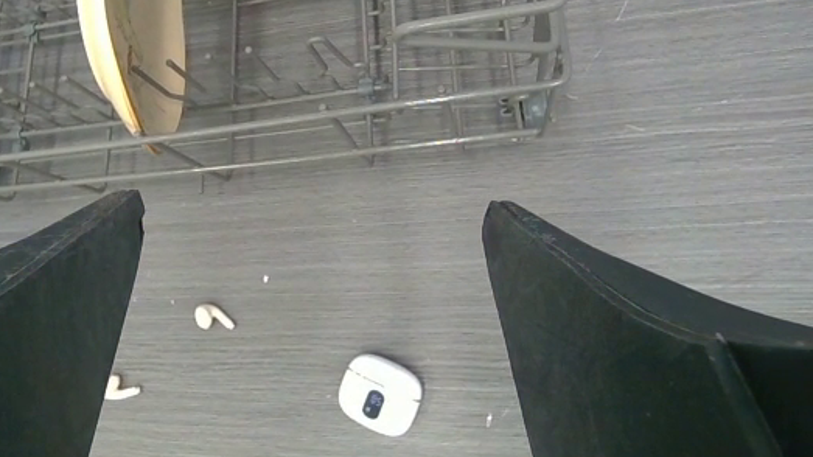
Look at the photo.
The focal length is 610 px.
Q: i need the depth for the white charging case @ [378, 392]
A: 40.1 centimetres
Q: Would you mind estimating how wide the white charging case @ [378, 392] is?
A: 5.2 centimetres
